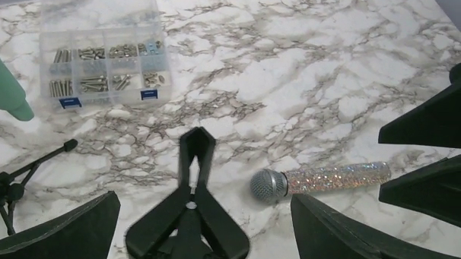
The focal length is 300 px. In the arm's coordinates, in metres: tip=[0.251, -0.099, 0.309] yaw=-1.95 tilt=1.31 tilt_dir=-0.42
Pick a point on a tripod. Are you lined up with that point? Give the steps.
Tripod: pixel (1, 192)
Where the gripper would land if lowered vertically: (206, 201)
Error right in the image ≈ -0.224 m
Error up in the image ≈ 0.072 m
Image right, in the arm's axes = (cos(yaw), sin(yaw)) = (cos(-1.95), sin(-1.95)) = (-0.370, -0.929)
Image up, in the arm's axes = (-sin(yaw), cos(yaw)) = (0.929, -0.370)
Move = error right × image right + error up × image up = -0.224 × (-0.370, -0.929) + 0.072 × (0.929, -0.370) = (0.150, 0.181) m
New position = tip + move = (0.251, -0.099) + (0.150, 0.181) = (0.401, 0.082) m
Length of the move = √(0.150² + 0.181²) = 0.235 m
Lined up (within 0.02 m)? 0.235 ≥ 0.02, so no
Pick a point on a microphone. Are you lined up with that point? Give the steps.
Microphone: pixel (271, 186)
Where the gripper would land if lowered vertically: (206, 201)
Error right in the image ≈ 0.117 m
Error up in the image ≈ 0.104 m
Image right, in the arm's axes = (cos(yaw), sin(yaw)) = (cos(-1.95), sin(-1.95)) = (-0.370, -0.929)
Image up, in the arm's axes = (-sin(yaw), cos(yaw)) = (0.929, -0.370)
Move = error right × image right + error up × image up = 0.117 × (-0.370, -0.929) + 0.104 × (0.929, -0.370) = (0.053, -0.147) m
New position = tip + move = (0.251, -0.099) + (0.053, -0.147) = (0.304, -0.246) m
Length of the move = √(0.053² + (-0.147)²) = 0.156 m
Lined up (within 0.02 m)? 0.156 ≥ 0.02, so no
